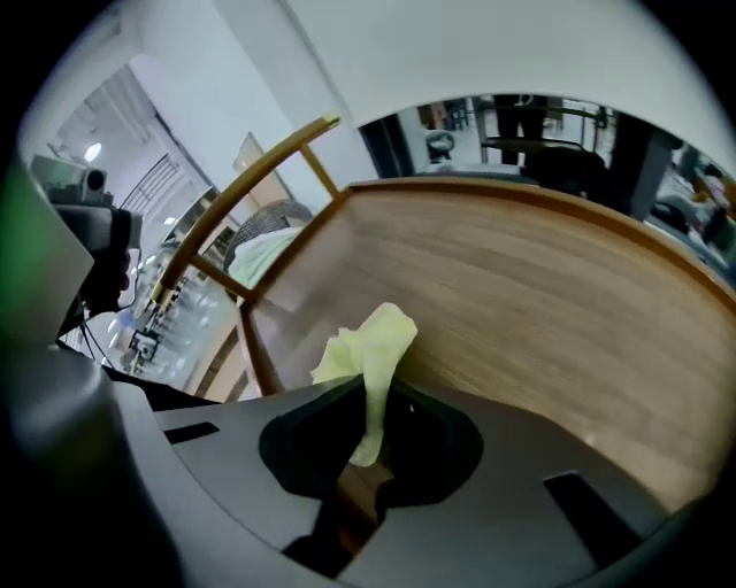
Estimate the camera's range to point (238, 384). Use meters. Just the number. 0.955
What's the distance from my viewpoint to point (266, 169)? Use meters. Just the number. 0.187
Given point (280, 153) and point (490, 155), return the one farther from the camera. point (490, 155)
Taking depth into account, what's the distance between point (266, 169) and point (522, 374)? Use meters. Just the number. 0.335
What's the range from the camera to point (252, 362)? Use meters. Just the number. 0.153
